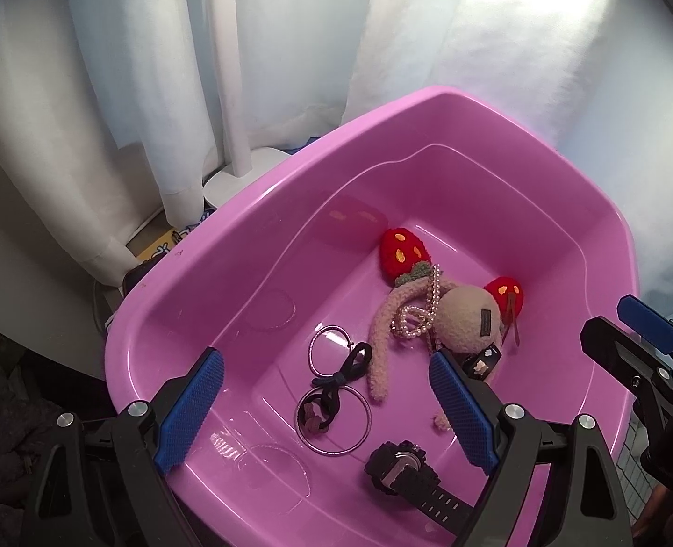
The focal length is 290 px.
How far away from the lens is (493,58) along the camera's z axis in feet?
0.58

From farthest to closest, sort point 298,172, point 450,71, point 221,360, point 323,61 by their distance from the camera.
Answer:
point 323,61, point 450,71, point 298,172, point 221,360

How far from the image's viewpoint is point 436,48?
227mm

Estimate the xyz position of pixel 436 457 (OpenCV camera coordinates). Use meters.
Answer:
(0.103, 0.184, 0.233)

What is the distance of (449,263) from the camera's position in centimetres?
34.3

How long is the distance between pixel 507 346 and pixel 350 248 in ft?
0.71

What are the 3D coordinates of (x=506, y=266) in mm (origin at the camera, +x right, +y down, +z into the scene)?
(215, -9, 316)

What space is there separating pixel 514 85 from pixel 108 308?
521 millimetres

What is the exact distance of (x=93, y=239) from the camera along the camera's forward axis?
0.22 meters

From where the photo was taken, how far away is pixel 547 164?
8.29 inches

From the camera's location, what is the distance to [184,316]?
0.12 metres

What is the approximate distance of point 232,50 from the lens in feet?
0.70

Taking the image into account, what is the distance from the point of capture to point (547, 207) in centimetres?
23.7

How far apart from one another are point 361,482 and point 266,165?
16.11 inches

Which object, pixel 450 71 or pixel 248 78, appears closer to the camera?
pixel 450 71

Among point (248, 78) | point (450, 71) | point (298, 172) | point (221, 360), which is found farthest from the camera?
point (248, 78)

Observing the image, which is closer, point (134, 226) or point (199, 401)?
point (199, 401)

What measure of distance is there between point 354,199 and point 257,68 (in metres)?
0.21

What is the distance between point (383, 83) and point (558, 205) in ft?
0.79

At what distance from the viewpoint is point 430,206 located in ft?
1.11

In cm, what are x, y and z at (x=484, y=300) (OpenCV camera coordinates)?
(14.3, 2.6, 24.9)

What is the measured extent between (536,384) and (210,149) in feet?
1.44
